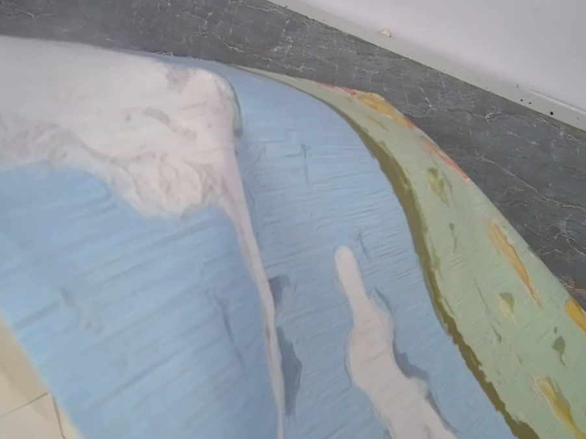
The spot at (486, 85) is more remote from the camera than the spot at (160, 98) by 0.345 m.
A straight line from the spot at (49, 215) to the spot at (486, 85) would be 0.444 m long.
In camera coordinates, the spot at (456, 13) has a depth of 0.430 m.
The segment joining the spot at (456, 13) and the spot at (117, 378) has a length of 0.456 m.
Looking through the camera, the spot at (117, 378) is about 0.058 m away.
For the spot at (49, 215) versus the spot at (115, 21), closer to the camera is the spot at (49, 215).
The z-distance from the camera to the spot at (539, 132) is 0.412 m.
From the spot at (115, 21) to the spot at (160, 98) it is 0.415 m.
